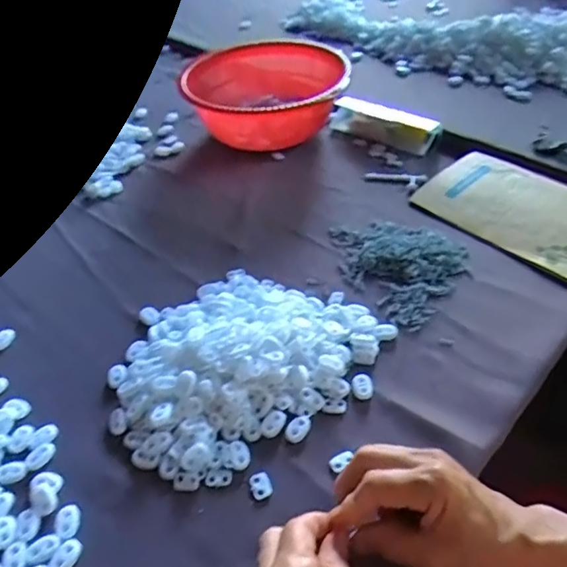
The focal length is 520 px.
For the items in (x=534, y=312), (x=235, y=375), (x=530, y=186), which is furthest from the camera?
(x=530, y=186)

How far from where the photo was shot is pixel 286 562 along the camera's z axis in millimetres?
285

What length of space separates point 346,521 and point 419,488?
0.174 ft

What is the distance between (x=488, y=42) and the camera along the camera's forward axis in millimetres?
880

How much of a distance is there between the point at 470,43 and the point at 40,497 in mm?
907

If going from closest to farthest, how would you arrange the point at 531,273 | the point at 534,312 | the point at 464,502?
the point at 464,502, the point at 534,312, the point at 531,273

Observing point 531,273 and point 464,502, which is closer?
point 464,502

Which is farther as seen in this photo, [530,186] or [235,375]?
[530,186]

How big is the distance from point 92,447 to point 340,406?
20.2cm

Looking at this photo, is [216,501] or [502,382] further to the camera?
[502,382]

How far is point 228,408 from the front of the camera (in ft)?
1.371

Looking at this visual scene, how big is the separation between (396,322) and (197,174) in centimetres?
36.8

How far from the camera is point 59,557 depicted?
35.4 cm

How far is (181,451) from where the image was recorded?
0.398 metres

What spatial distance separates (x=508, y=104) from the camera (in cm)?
79.6

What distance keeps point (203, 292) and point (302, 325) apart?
0.396 feet

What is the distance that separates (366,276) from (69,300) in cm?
30.9

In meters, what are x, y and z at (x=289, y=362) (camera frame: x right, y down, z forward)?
(0.005, 0.067, 0.442)

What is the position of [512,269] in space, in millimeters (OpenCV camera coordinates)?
(237, -14, 540)

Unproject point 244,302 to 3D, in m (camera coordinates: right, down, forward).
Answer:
(-0.038, 0.018, 0.498)

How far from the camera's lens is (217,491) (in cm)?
38.4

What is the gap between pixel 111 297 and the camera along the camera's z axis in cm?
54.7

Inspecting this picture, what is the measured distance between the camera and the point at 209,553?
351 millimetres
